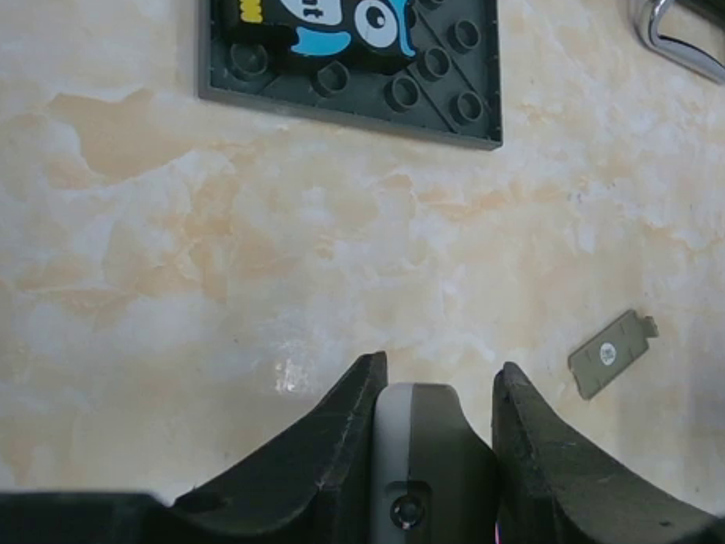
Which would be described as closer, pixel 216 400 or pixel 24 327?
pixel 24 327

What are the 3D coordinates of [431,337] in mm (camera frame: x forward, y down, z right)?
(280, 27, 29)

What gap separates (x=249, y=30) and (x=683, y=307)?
27.5 centimetres

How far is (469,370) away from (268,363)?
0.297 ft

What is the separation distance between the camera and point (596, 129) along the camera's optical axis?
34.4cm

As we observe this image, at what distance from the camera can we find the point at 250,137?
25.1 centimetres

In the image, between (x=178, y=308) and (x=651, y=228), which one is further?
(x=651, y=228)

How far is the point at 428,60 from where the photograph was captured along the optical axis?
0.285 m

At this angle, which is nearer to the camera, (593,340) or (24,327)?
(24,327)

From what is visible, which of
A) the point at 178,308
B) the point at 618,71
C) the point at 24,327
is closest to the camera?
the point at 24,327

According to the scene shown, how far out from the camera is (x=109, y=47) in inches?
9.08

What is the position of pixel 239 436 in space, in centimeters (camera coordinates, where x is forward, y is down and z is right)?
(23.8, 5.7, -4.1)

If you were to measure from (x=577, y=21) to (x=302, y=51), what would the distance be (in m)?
0.184

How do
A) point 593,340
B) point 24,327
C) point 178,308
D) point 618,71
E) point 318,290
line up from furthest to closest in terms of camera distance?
point 618,71
point 593,340
point 318,290
point 178,308
point 24,327

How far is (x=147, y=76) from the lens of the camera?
236 millimetres

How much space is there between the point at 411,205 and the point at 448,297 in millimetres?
42

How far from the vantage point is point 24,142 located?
0.216m

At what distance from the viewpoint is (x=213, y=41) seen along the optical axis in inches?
9.31

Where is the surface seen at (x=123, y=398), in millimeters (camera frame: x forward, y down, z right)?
(221, 40, -74)

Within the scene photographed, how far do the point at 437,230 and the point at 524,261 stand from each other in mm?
50

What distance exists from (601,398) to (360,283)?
0.146 metres

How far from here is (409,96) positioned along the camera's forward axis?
10.95 inches

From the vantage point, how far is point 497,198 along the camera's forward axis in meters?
0.306
